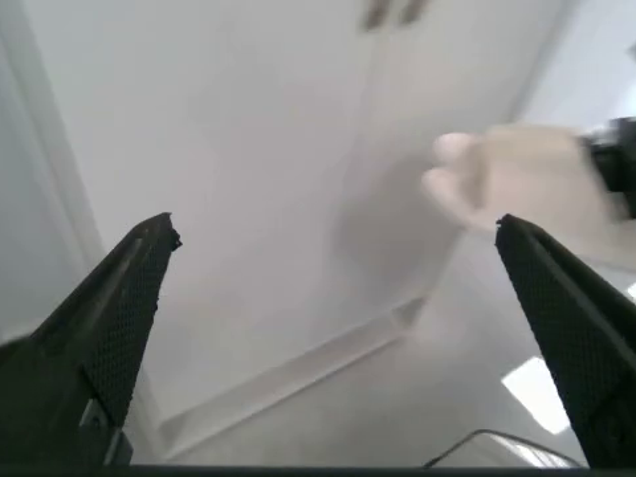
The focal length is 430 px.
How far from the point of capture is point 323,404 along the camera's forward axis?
30.28 inches

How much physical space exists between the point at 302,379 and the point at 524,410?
42.7cm

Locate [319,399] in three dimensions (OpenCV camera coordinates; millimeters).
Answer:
(3, 289, 776)

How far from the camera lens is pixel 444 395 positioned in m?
0.819

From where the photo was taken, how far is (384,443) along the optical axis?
2.436ft

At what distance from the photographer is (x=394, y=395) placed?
803 millimetres

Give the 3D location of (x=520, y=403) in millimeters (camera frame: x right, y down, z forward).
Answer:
(386, 316, 836)

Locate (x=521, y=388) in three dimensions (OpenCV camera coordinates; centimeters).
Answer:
(39.8, 29.5, 85.6)

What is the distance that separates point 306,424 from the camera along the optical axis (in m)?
0.741

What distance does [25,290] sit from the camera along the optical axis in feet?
2.070

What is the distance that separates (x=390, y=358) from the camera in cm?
85.4

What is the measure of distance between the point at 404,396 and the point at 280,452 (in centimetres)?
25.1

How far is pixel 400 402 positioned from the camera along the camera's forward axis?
2.614 feet

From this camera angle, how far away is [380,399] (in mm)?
794
